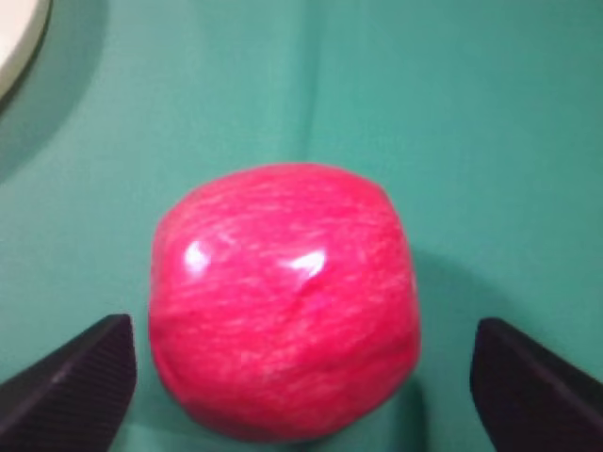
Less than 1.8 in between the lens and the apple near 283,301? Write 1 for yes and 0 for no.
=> 0
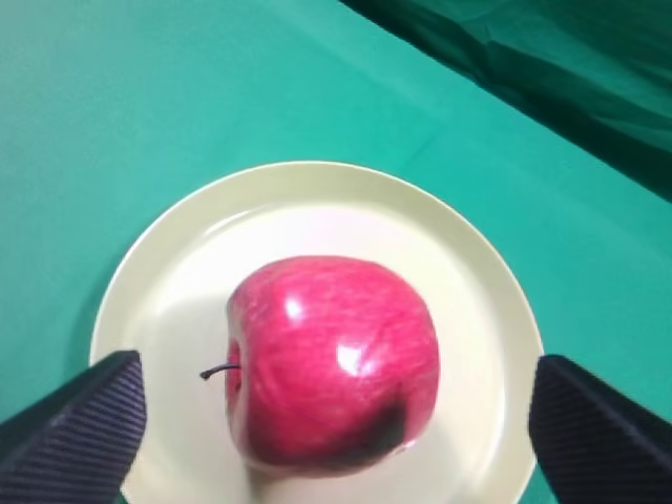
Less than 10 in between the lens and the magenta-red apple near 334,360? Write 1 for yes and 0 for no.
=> 1
